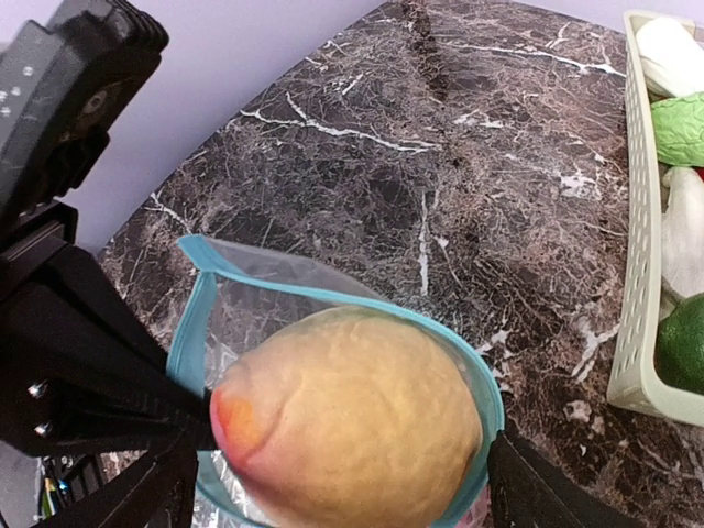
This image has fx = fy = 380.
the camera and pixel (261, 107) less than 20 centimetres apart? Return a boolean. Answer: false
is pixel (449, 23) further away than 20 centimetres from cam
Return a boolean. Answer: true
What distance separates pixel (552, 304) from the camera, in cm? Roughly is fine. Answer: 21 centimetres
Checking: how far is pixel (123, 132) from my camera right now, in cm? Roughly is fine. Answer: 42 centimetres
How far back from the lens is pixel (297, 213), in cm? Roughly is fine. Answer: 32 centimetres
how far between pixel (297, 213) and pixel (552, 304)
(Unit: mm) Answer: 216 millimetres
